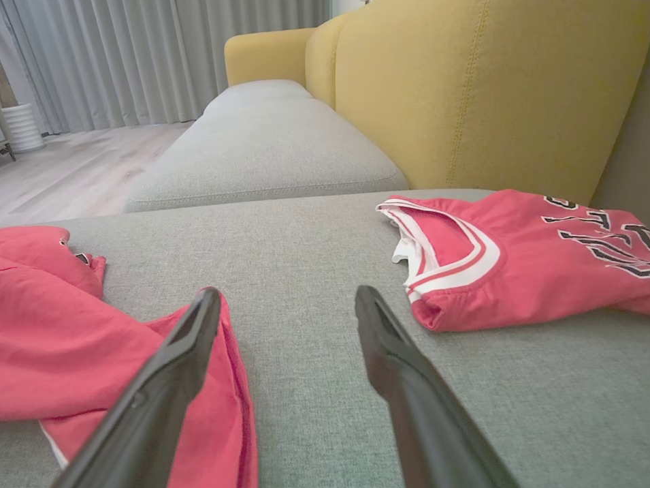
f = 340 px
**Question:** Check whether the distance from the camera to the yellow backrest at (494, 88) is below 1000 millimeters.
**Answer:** yes

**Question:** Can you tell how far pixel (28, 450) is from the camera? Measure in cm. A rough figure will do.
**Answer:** About 14 centimeters from the camera.

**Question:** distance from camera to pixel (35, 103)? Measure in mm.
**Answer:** I'd say 3081 millimeters.

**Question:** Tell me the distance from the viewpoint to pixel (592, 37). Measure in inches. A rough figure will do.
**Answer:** It's roughly 21 inches from the lens.

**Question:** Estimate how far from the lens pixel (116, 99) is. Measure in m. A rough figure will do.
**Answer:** Its depth is about 3.25 meters.

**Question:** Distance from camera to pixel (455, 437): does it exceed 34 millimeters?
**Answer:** yes

